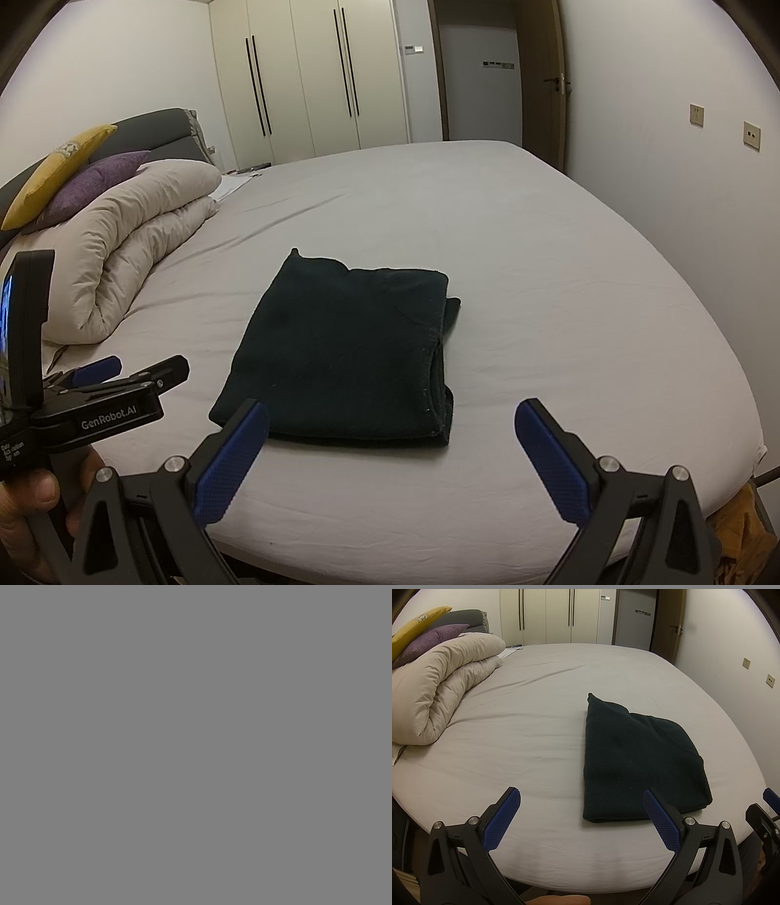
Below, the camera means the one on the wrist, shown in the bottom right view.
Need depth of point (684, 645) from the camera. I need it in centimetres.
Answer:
Roughly 166 centimetres.
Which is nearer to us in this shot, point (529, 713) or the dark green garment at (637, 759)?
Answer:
The dark green garment at (637, 759) is the nearer one.
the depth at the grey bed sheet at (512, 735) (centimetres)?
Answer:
Somewhere near 36 centimetres.
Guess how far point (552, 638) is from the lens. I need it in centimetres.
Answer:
The camera is 210 centimetres from point (552, 638).
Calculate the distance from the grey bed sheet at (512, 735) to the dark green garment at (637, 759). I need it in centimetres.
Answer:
~30 centimetres
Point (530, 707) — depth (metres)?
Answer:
Estimated at 0.45 metres.
